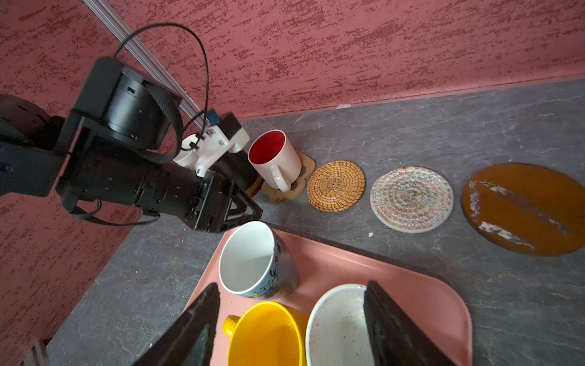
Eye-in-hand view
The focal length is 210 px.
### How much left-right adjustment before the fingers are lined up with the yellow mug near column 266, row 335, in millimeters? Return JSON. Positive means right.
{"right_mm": -25}

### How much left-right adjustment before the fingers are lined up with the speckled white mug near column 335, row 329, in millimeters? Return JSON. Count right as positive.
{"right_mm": 56}

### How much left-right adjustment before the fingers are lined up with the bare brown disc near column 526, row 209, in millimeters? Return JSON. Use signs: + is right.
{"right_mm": 272}

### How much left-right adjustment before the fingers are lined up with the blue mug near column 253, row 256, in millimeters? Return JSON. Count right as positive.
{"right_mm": -47}

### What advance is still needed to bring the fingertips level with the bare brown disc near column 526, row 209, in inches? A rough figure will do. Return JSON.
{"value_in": 5}

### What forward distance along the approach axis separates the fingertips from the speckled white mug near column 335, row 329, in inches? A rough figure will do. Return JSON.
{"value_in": 3}

